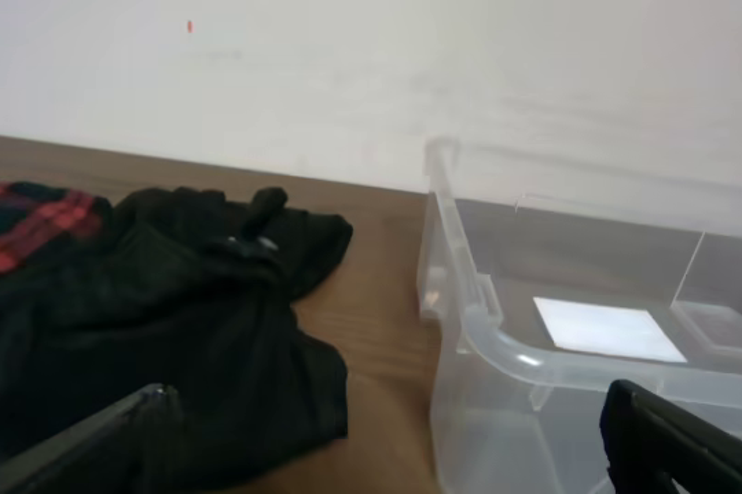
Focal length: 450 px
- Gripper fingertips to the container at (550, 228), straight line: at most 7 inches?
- nope
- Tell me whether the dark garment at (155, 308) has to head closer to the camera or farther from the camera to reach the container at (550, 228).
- farther
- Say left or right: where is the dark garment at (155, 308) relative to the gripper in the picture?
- left
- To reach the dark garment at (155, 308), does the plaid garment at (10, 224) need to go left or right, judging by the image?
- right
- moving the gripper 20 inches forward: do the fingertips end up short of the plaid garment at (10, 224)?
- nope
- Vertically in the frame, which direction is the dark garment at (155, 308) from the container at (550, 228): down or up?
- down
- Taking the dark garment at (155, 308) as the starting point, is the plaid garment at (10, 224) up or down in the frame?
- up
